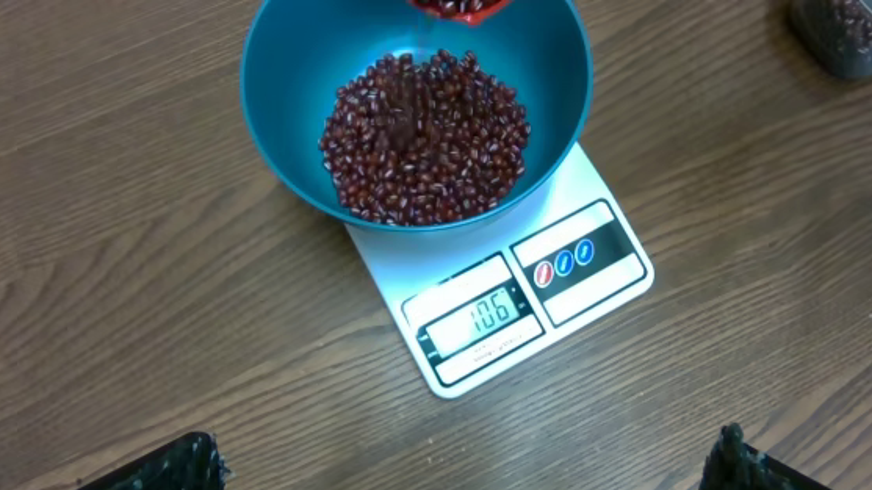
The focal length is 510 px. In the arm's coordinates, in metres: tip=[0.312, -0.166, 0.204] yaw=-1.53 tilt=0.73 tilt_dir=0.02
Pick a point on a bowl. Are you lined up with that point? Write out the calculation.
Bowl: pixel (288, 79)
Going straight down, the gripper lands at: (459, 438)
Offset right in the picture ≈ -0.095 m
Offset up in the picture ≈ 0.185 m
Picture right, in the arm's axes = (cos(yaw), sin(yaw)) = (cos(-1.53), sin(-1.53)) = (0.041, -0.999)
Picture up, in the arm's axes = (-sin(yaw), cos(yaw)) = (0.999, 0.041)
Move = offset right × picture right + offset up × picture up = -0.095 × (0.041, -0.999) + 0.185 × (0.999, 0.041) = (0.181, 0.102) m
New position = tip + move = (0.312, -0.166) + (0.181, 0.102) = (0.493, -0.064) m
Distance to move = √(0.181² + 0.102²) = 0.208 m
Lined up (within 0.02 m)? 0.208 ≥ 0.02, so no
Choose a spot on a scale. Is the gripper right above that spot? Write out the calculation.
Scale: pixel (594, 257)
Going straight down, the gripper lands at: (459, 438)
Offset right in the picture ≈ 0.079 m
Offset up in the picture ≈ 0.106 m
Picture right, in the arm's axes = (cos(yaw), sin(yaw)) = (cos(-1.53), sin(-1.53)) = (0.041, -0.999)
Picture up, in the arm's axes = (-sin(yaw), cos(yaw)) = (0.999, 0.041)
Move = offset right × picture right + offset up × picture up = 0.079 × (0.041, -0.999) + 0.106 × (0.999, 0.041) = (0.109, -0.075) m
New position = tip + move = (0.312, -0.166) + (0.109, -0.075) = (0.421, -0.241) m
Distance to move = √(0.109² + (-0.075)²) = 0.132 m
Lined up (within 0.02 m)? 0.132 ≥ 0.02, so no
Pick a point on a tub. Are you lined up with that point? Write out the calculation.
Tub: pixel (860, 32)
Going straight down, the gripper lands at: (459, 438)
Offset right in the picture ≈ 0.250 m
Offset up in the picture ≈ 0.248 m
Picture right, in the arm's axes = (cos(yaw), sin(yaw)) = (cos(-1.53), sin(-1.53)) = (0.041, -0.999)
Picture up, in the arm's axes = (-sin(yaw), cos(yaw)) = (0.999, 0.041)
Move = offset right × picture right + offset up × picture up = 0.250 × (0.041, -0.999) + 0.248 × (0.999, 0.041) = (0.258, -0.240) m
New position = tip + move = (0.312, -0.166) + (0.258, -0.240) = (0.570, -0.406) m
Distance to move = √(0.258² + (-0.240)²) = 0.352 m
Lined up (within 0.02 m)? 0.352 ≥ 0.02, so no
